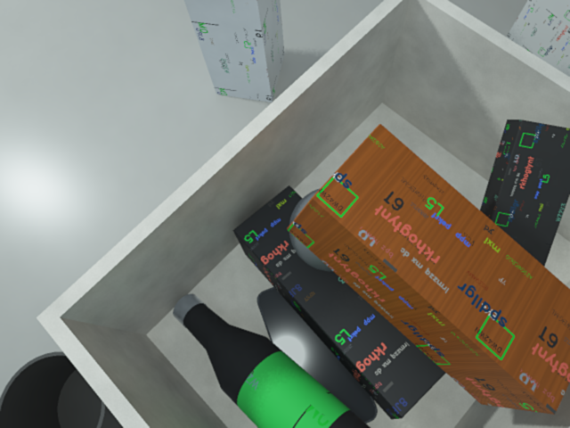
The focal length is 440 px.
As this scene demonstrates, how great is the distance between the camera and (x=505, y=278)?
0.893 feet

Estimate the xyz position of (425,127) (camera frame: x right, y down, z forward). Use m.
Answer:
(0.161, -0.099, 0.505)

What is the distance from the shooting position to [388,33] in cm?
39.9

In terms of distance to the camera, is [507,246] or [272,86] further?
[272,86]

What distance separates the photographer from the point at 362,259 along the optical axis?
274mm

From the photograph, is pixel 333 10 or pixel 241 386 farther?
pixel 333 10

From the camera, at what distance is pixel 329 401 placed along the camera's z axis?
345mm

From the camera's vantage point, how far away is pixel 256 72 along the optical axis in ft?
1.616

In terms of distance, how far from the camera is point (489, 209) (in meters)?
0.323

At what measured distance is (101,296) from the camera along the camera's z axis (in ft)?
1.062

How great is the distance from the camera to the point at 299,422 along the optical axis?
0.332 metres

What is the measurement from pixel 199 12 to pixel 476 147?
313 millimetres

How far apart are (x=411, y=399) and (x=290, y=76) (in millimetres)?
394

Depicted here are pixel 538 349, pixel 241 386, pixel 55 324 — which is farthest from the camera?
pixel 241 386

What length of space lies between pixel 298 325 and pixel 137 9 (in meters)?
0.479

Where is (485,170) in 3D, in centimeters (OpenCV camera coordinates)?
(22.0, -4.7, 48.0)

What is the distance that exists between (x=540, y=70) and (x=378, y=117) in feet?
0.668
